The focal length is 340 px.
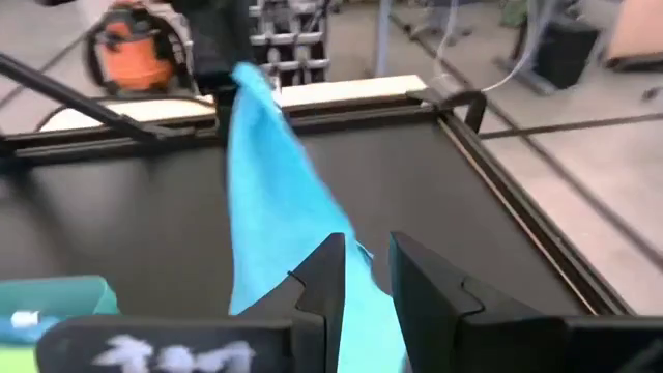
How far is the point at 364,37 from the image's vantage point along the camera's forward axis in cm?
307.4

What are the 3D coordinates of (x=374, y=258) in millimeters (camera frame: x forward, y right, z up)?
(385, 49, -80)

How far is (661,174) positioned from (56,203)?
99.26 inches

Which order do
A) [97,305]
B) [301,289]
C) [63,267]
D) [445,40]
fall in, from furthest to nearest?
[445,40]
[63,267]
[97,305]
[301,289]

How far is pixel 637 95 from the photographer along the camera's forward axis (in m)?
2.43

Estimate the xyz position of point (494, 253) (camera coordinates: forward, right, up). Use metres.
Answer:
(0.390, 0.190, -0.076)

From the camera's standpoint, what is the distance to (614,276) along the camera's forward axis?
131.0cm

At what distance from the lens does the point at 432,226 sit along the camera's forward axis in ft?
1.39

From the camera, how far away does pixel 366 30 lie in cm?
322.6

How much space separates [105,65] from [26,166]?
2347 millimetres

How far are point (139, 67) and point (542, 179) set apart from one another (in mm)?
2661

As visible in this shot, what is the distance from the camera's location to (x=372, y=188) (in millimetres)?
475

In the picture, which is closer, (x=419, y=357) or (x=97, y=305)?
(x=419, y=357)

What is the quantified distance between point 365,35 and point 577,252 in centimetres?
313.8

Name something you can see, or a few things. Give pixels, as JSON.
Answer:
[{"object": "towel", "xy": [270, 197]}]

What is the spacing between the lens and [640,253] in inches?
54.98

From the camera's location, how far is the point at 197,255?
1.283 feet
